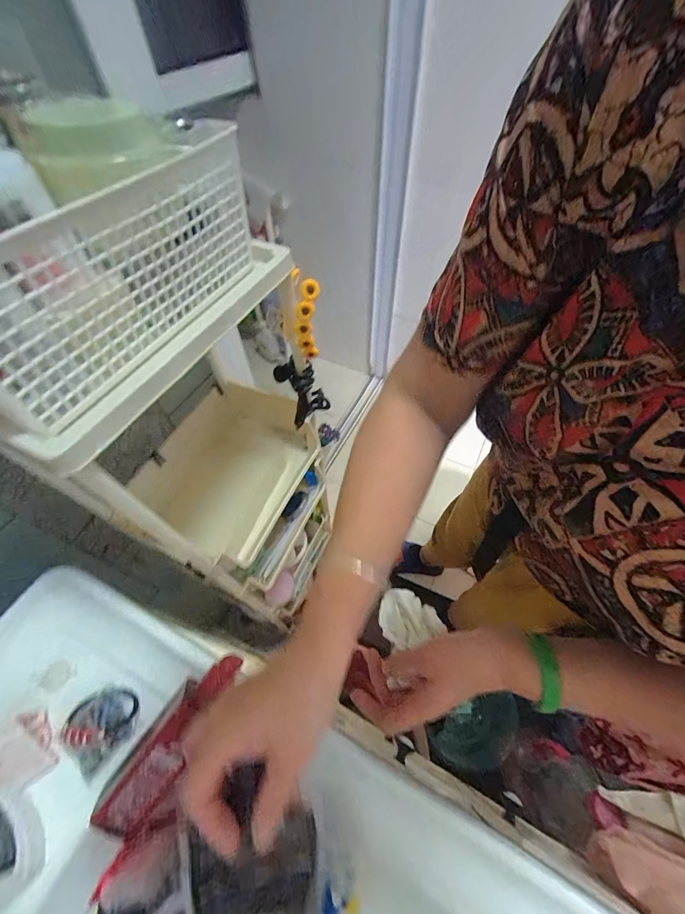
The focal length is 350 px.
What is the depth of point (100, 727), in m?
0.358
